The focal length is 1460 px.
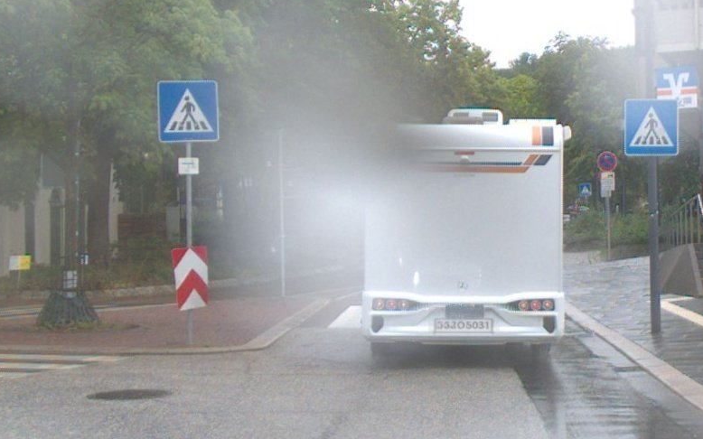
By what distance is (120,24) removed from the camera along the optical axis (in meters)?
22.7

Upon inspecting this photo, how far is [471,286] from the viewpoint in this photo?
51.9 ft

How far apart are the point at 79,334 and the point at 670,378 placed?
920 centimetres

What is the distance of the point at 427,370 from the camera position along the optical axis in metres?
15.9

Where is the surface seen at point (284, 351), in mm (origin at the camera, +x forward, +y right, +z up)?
(18798, -838, -1601)

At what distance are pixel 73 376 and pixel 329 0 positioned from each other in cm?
2714

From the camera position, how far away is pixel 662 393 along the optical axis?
44.4 feet

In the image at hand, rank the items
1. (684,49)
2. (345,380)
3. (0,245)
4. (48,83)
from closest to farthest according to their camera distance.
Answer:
(345,380)
(48,83)
(684,49)
(0,245)

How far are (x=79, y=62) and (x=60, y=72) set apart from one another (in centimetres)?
35

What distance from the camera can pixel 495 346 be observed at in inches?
622

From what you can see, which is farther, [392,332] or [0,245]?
[0,245]

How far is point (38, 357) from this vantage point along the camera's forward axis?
18.3 metres

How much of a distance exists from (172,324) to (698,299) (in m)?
9.10

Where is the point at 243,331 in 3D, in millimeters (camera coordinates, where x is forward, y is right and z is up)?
(21116, -1512, -1530)

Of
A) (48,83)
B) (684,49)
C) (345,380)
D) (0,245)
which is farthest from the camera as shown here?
(0,245)

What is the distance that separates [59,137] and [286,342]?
4.88 m

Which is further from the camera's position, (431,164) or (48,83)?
(48,83)

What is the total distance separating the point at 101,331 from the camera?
21669 mm

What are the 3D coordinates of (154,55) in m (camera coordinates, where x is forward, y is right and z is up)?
(20.87, -2.73, 2.19)

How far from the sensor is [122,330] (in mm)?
21718

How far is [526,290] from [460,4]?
57819 millimetres

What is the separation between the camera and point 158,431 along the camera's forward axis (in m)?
11.5

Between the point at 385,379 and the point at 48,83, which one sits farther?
the point at 48,83
